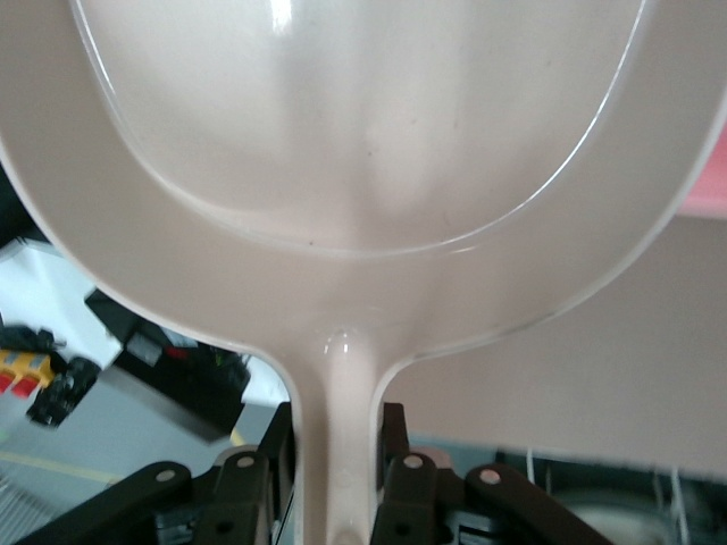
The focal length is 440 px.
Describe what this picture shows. A black robot gripper holds a shiny, pale, rounded object by its narrow handle, with a grey floor and dark equipment behind it.
I need the depth offset of pixel [619, 362] relative to pixel [394, 66], please. Use cm. 40.1 centimetres
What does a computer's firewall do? Blocks unwanted network traffic
What distance is pixel [640, 92] from the camera at (cm)? 14.3 centimetres
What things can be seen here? A glossy pale object with a handle, a black gripper, some dark equipment, and a yellow part with red buttons.
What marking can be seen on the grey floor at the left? There is a yellow line on it.
Compute the depth of the point at [364, 170] in camera coordinates. Use cm. 17.4 centimetres
